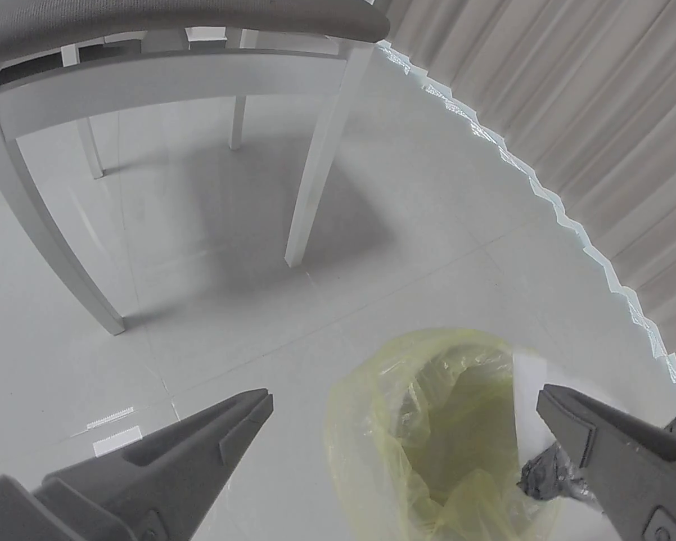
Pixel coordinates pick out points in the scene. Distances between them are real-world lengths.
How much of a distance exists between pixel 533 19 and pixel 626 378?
157.3 cm

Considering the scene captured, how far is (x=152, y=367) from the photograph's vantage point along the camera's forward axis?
41.4 cm

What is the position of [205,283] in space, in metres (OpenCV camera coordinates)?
(-0.236, 0.025, 0.510)

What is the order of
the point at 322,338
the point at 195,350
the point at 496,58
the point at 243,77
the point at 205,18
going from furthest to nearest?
the point at 496,58 > the point at 322,338 > the point at 195,350 > the point at 243,77 > the point at 205,18

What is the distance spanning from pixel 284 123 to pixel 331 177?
254mm

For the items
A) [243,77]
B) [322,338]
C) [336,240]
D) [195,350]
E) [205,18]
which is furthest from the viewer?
[336,240]

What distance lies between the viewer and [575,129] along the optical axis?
0.904 meters

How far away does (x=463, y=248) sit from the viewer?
29.11 inches

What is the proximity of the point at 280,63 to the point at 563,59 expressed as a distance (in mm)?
1383

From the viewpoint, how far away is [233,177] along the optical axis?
25.76 inches

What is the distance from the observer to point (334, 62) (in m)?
0.251

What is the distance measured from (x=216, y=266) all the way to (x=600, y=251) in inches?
57.21

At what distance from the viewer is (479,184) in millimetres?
960

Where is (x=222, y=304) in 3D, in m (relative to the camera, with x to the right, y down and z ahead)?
(-0.200, 0.059, 0.500)

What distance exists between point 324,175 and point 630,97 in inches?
49.82

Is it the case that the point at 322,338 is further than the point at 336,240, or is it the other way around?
the point at 336,240

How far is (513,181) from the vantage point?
1.079 metres

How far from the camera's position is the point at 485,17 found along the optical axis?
1017 mm

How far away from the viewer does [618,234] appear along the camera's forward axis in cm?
86.7

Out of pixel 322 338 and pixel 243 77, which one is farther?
pixel 322 338

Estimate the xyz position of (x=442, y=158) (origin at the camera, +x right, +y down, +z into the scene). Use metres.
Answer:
(0.377, -0.417, 0.981)

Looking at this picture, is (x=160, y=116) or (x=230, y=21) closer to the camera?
(x=230, y=21)

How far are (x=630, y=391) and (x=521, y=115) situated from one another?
4.165 feet
